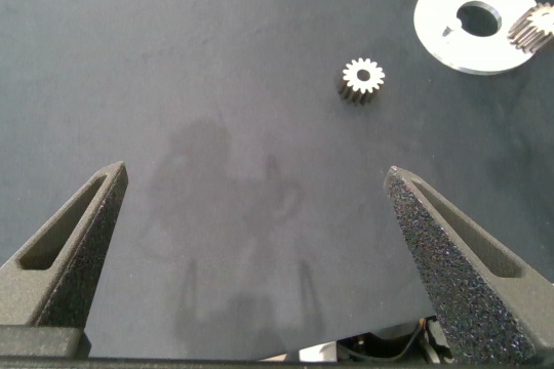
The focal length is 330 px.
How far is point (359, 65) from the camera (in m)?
0.352
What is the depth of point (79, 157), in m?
0.359
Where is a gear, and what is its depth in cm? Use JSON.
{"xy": [362, 80], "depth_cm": 35.8}
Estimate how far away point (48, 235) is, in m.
0.086
